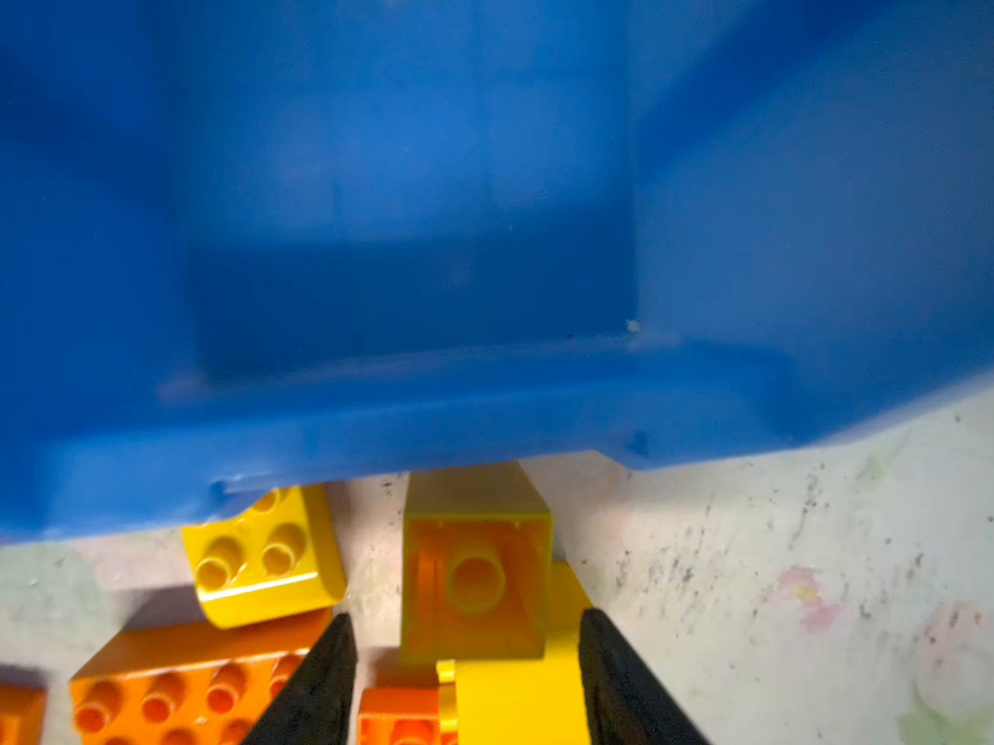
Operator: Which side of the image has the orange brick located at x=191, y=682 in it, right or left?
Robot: left
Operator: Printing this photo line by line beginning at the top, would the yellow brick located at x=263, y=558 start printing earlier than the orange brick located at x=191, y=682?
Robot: yes
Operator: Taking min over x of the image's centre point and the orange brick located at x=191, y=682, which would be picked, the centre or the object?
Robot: the object
